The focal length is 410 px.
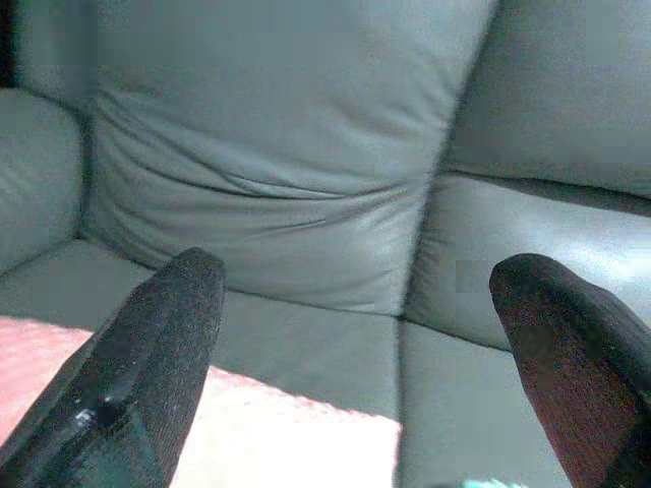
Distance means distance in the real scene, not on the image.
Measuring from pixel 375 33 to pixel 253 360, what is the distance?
0.421m

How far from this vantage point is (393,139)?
22.12 inches

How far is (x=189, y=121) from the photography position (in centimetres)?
54.4

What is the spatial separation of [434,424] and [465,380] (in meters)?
0.091

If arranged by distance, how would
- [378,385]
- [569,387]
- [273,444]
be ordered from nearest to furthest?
[569,387], [273,444], [378,385]

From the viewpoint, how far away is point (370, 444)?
0.376 meters

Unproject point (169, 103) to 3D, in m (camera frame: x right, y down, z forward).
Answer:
(-0.204, -0.185, 0.541)

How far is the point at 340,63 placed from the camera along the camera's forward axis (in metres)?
0.506

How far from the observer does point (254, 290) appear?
59.7 cm

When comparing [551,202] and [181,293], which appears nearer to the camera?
[181,293]

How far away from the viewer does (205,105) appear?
53.2cm

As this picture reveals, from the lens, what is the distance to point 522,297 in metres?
0.086

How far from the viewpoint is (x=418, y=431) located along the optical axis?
478mm

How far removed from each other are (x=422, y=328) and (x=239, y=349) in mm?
280

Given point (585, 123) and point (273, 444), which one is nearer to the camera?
point (273, 444)

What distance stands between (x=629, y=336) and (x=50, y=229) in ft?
2.311

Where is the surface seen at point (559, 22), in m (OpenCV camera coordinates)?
(0.283, -0.267, 0.494)

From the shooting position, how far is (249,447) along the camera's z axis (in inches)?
12.90

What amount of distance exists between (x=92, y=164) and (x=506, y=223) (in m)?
0.617

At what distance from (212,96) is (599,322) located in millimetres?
536

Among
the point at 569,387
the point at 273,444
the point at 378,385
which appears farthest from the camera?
the point at 378,385

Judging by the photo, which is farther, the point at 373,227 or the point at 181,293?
the point at 373,227

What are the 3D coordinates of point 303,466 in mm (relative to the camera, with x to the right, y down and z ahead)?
(-17, 177, 330)
